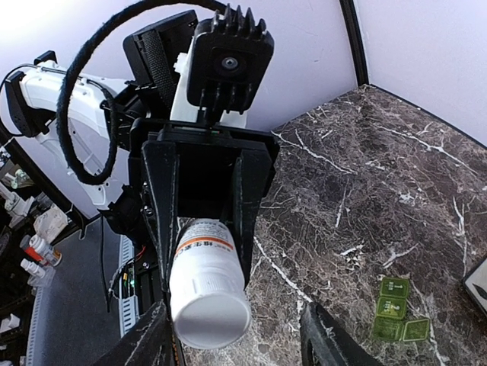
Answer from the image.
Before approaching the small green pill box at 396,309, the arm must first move 205 millimetres right and 173 millimetres down.
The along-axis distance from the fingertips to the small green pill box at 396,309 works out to 110 millimetres.
